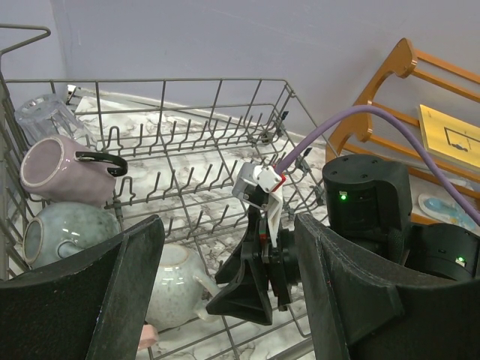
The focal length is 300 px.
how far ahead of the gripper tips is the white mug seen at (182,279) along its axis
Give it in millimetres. around 59 mm
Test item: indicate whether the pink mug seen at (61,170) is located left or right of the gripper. left
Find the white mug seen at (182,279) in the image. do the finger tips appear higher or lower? higher
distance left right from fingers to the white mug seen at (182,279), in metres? left 0.065 m
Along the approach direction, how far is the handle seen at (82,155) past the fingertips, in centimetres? around 18.6 cm
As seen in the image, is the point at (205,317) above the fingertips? no
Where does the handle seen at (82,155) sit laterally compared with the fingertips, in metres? left 0.195 m
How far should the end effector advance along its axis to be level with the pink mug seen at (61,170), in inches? around 6.3 in
